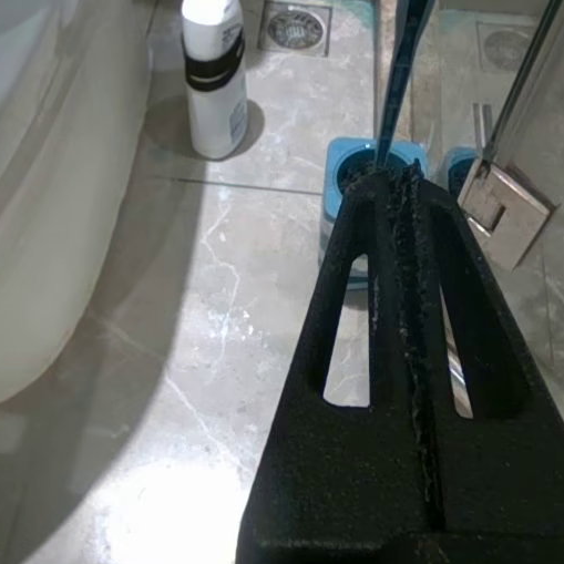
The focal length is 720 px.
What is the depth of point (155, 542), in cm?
68.8
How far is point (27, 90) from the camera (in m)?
0.469
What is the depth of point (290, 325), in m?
0.814
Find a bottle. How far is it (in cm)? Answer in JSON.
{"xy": [213, 58], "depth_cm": 75.5}
